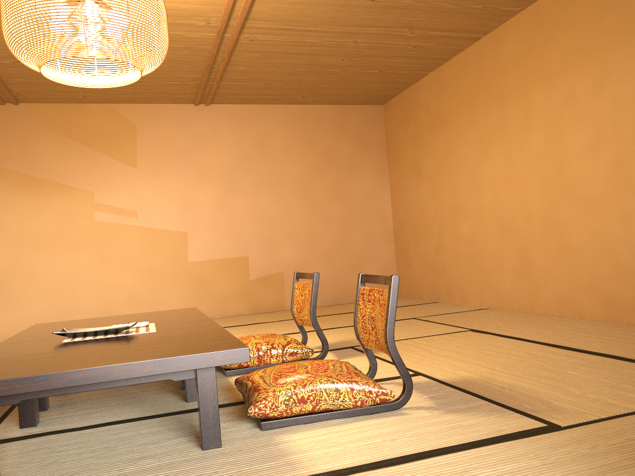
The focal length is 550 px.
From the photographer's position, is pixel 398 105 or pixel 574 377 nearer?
pixel 574 377

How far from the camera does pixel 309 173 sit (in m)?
6.78

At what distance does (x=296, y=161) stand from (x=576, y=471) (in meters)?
5.57

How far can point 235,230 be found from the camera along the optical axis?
6479 millimetres

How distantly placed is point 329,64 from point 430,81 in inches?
48.7

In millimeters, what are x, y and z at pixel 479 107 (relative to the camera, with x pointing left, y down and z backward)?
(-1518, -1325, -5147)

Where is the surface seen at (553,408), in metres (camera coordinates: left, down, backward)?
(-0.89, 0.60, -2.07)

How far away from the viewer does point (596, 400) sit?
2138 mm

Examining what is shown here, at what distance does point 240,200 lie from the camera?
6.51 metres

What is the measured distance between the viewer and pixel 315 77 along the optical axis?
578 cm

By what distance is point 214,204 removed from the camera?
641 centimetres

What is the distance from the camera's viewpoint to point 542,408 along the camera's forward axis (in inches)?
82.3

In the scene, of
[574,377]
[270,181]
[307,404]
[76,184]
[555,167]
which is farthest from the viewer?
[270,181]

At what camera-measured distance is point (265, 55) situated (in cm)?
502

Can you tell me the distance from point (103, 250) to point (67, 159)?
1.05m

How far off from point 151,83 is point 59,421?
13.0 feet

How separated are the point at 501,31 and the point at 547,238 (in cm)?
185

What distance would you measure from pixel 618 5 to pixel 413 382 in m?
2.88

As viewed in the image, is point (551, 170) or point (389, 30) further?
point (389, 30)

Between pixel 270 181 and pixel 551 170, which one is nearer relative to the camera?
pixel 551 170

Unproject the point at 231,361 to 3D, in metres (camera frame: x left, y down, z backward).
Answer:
(0.29, 0.38, -1.86)

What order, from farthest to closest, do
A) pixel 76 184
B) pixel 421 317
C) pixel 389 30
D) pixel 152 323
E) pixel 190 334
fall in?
pixel 76 184, pixel 421 317, pixel 389 30, pixel 152 323, pixel 190 334

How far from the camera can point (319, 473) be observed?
1644mm
